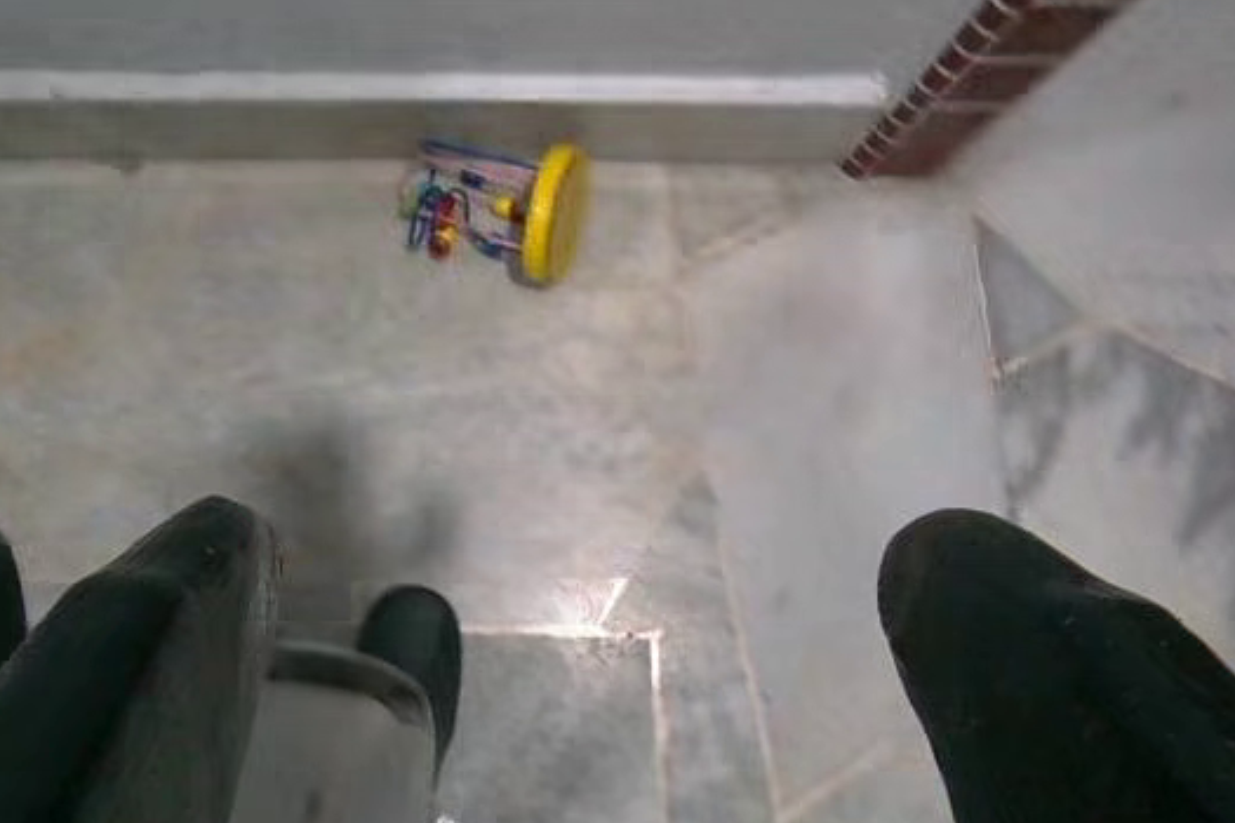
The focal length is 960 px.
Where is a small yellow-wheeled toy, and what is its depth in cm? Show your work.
Position in the image: (466, 201)
Edge pixels: (403, 212), (582, 215)
Span in pixels = sqrt((582 - 403)^2 + (215 - 212)^2) = 179 px
True span ≈ 12.4 cm
Distance = focal length * true span / span in pixels = 960 * 12.4 / 179 = 66.5 cm
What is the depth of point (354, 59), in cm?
55.7
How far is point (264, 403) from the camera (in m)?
0.652
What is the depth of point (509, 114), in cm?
60.1
